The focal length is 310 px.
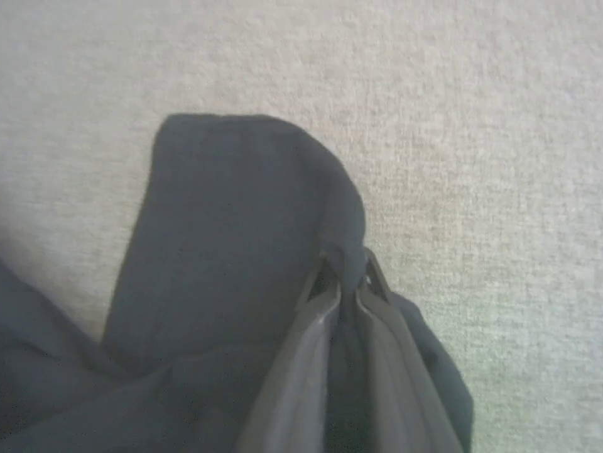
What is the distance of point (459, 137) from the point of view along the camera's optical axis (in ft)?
0.363

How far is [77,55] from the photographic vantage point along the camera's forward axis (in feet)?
0.491

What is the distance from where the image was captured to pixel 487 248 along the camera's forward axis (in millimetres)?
101

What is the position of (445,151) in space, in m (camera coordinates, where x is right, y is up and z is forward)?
(0.054, 0.028, 0.110)

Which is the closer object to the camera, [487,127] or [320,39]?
[487,127]

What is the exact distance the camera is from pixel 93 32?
151 millimetres

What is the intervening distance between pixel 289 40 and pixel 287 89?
0.024 meters

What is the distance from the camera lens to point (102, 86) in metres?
0.144

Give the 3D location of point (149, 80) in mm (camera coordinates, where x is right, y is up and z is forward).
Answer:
(-66, 63, 140)

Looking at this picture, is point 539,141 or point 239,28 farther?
point 239,28

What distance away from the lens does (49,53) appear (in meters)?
0.153

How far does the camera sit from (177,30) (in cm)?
14.3

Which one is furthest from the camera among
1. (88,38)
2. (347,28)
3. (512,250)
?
(88,38)

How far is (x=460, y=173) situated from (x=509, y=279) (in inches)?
1.59

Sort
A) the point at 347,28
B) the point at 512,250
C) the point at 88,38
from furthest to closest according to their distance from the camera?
the point at 88,38 → the point at 347,28 → the point at 512,250

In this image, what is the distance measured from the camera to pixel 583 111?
0.104 m

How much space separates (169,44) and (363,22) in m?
0.087

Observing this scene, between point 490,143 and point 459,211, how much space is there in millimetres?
29

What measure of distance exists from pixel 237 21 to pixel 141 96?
0.176 feet

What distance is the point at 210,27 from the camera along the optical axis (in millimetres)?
141

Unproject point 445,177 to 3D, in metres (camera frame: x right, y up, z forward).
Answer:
(0.052, 0.018, 0.108)

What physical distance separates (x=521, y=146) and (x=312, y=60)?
0.293 feet
